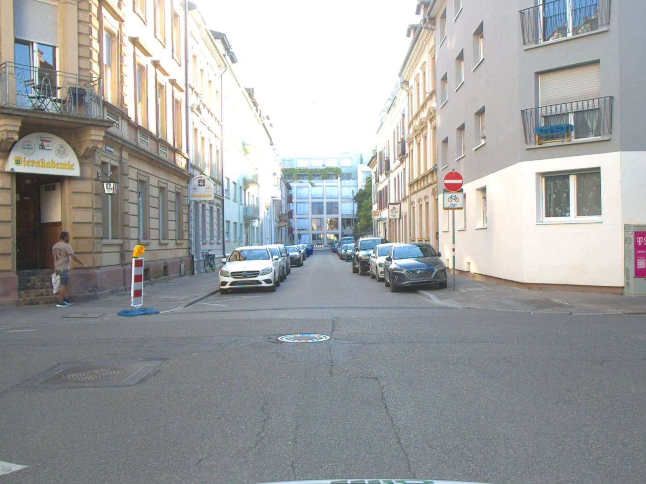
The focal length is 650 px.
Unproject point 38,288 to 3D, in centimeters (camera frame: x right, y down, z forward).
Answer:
(-730, 115, 1706)

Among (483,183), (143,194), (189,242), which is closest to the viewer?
(483,183)

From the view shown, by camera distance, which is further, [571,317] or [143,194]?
[143,194]

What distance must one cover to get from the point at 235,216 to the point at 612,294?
3451 cm

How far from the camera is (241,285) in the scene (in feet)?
68.5

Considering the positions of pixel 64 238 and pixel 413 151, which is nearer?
pixel 64 238

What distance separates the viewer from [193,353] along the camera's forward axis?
8.72 metres

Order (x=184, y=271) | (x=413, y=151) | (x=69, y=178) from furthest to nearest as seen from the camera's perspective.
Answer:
(x=413, y=151), (x=184, y=271), (x=69, y=178)

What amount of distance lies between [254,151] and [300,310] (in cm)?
4193

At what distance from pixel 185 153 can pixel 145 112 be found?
599 cm

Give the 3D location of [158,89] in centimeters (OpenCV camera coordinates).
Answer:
(-633, -562, 2538)

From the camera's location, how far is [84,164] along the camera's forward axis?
58.1 feet

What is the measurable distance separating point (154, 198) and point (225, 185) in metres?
18.2

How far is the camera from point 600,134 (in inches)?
654

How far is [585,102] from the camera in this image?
1678 centimetres

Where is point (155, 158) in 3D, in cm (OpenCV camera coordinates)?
(-601, -284, 2361)

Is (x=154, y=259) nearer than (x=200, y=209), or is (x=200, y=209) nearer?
(x=154, y=259)

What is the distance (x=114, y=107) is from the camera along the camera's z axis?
753 inches

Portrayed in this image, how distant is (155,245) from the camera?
973 inches

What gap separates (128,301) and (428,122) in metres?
20.8

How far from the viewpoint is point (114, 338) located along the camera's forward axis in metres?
10.2

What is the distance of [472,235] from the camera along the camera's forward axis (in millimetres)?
24048

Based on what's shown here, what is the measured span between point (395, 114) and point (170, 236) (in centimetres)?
2714
